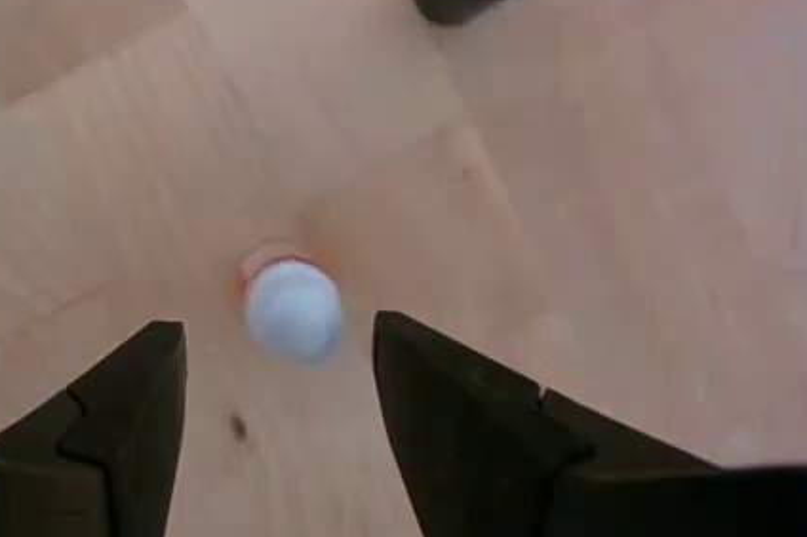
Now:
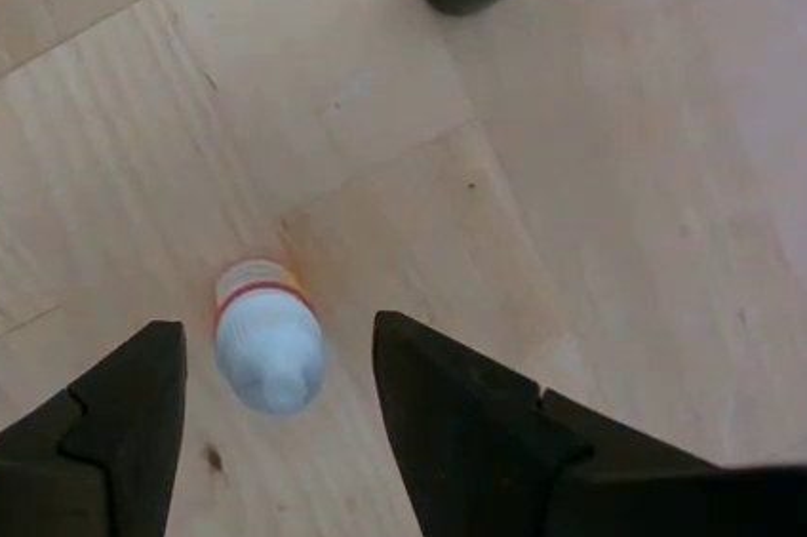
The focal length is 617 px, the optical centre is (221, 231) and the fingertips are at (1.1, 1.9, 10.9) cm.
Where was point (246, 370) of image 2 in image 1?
[271, 339]
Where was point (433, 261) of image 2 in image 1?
[433, 244]
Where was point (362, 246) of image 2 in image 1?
[370, 230]
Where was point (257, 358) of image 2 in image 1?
[282, 328]
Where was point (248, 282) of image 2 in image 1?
[271, 259]
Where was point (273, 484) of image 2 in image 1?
[293, 449]
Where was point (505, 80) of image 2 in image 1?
[491, 83]
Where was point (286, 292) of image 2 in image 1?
[306, 264]
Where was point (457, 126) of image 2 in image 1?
[451, 123]
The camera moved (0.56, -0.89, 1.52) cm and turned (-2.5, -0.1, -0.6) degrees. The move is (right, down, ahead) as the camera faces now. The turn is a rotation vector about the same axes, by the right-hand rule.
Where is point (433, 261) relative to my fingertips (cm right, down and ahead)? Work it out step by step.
Same point in image 1: (433, 244)
Lens distortion: small
With the camera's turn undone = (433, 244) rotated by (2.5, 0.1, 0.6) degrees = (434, 219)
Disparity in y = 219 − 261 = -42 px
Pixels from centre = 219 − 231 = -12 px
Depth = (focal length × move down − pixels from centre × move ahead) ÷ disparity = (617 × (-0.89) − (-12) × 1.52) ÷ (-42) = (-549.13 − (-18.24)) ÷ (-42) = -530.89 ÷ (-42) = 12.6 cm
Right of the camera = (x − centre x) × depth ÷ focal length = (433 − 221) × 12.6 ÷ 617 = 4.3 cm
Down from the camera = (y − centre y) × depth ÷ focal length = (261 − 231) × 12.6 ÷ 617 = 0.6 cm
From the fingertips = (right, down, depth) − fingertips = (4.3, 0.6, 12.6) − (1.1, 1.9, 10.9) = (3.2, -1.3, 1.7) cm
Would the fingertips close on that exact spot? no
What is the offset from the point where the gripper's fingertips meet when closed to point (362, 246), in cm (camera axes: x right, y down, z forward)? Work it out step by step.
Same point in image 1: (370, 230)
Lens distortion: small
With the camera's turn undone = (370, 230) rotated by (2.5, 0.1, 0.6) degrees = (371, 205)
Disparity in y = 205 − 246 = -41 px
Pixels from centre = 205 − 231 = -26 px
Depth = (focal length × move down − pixels from centre × move ahead) ÷ disparity = (617 × (-0.89) − (-26) × 1.52) ÷ (-41) = (-549.13 − (-39.52)) ÷ (-41) = -509.61 ÷ (-41) = 12.4 cm
Right of the camera = (x − centre x) × depth ÷ focal length = (362 − 221) × 12.4 ÷ 617 = 2.8 cm
Down from the camera = (y − centre y) × depth ÷ focal length = (246 − 231) × 12.4 ÷ 617 = 0.3 cm
From the fingertips = (right, down, depth) − fingertips = (2.8, 0.3, 12.4) − (1.1, 1.9, 10.9) = (1.7, -1.6, 1.5) cm
Would the fingertips close on that exact spot? no
